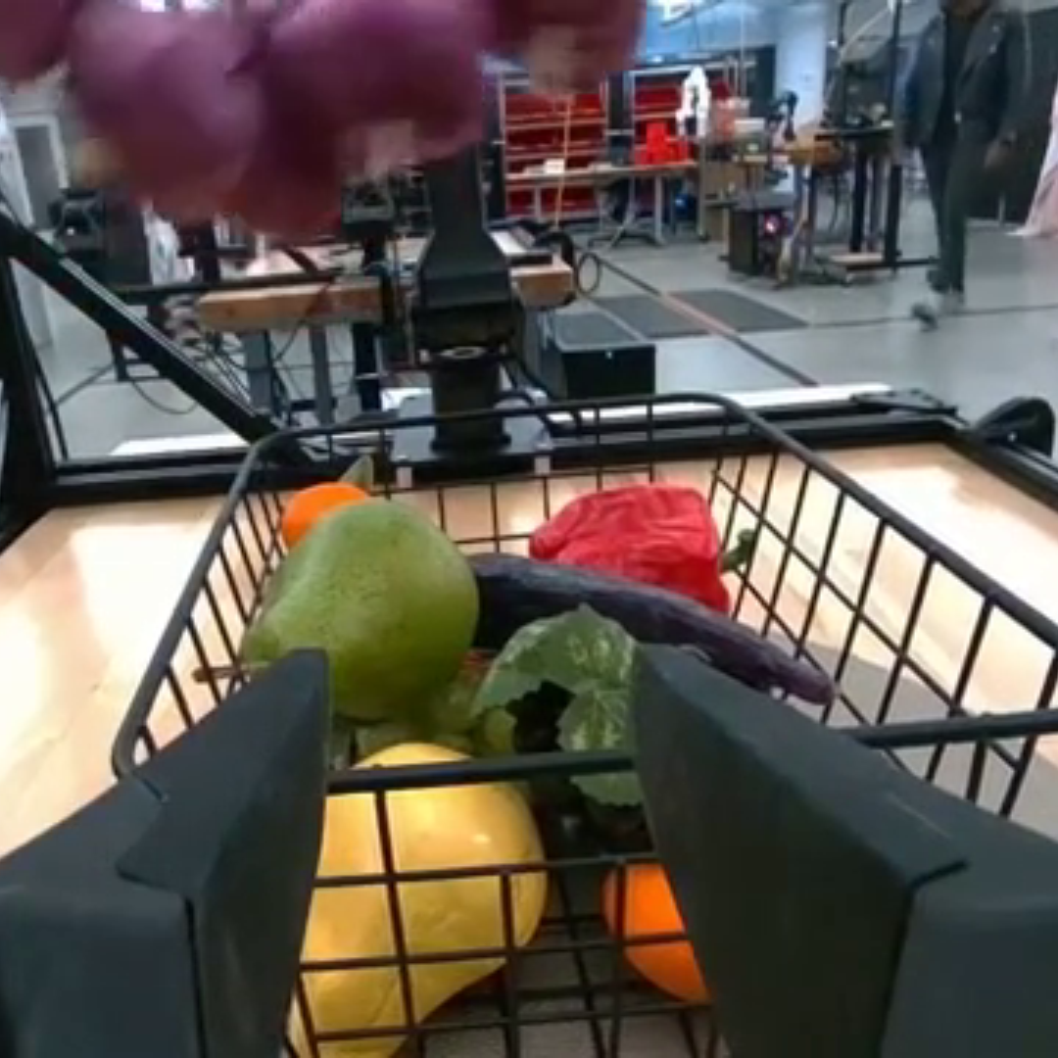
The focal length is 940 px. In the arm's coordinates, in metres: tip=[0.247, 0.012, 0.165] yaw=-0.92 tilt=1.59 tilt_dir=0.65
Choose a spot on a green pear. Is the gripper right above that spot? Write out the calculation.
Green pear: at (360, 606)
Spot straight below the gripper: below the image
Offset right in the image ≈ -0.032 m
Offset up in the image ≈ 0.184 m
Image right, in the arm's axes = (cos(yaw), sin(yaw)) = (cos(-0.92), sin(-0.92)) = (0.606, -0.796)
Image up, in the arm's axes = (-sin(yaw), cos(yaw)) = (0.796, 0.606)
Move = offset right × image right + offset up × image up = -0.032 × (0.606, -0.796) + 0.184 × (0.796, 0.606) = (0.127, 0.137) m
New position = tip + move = (0.247, 0.012) + (0.127, 0.137) = (0.374, 0.149) m
Length of the move = √(0.127² + 0.137²) = 0.187 m
Lined up (within 0.02 m)? 0.187 ≥ 0.02, so no
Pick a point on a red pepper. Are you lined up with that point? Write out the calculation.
Red pepper: at (633, 536)
Spot straight below the gripper: below the image
Offset right in the image ≈ 0.073 m
Offset up in the image ≈ 0.256 m
Image right, in the arm's axes = (cos(yaw), sin(yaw)) = (cos(-0.92), sin(-0.92)) = (0.606, -0.796)
Image up, in the arm's axes = (-sin(yaw), cos(yaw)) = (0.796, 0.606)
Move = offset right × image right + offset up × image up = 0.073 × (0.606, -0.796) + 0.256 × (0.796, 0.606) = (0.248, 0.097) m
New position = tip + move = (0.247, 0.012) + (0.248, 0.097) = (0.495, 0.109) m
Length of the move = √(0.248² + 0.097²) = 0.266 m
Lined up (within 0.02 m)? 0.266 ≥ 0.02, so no
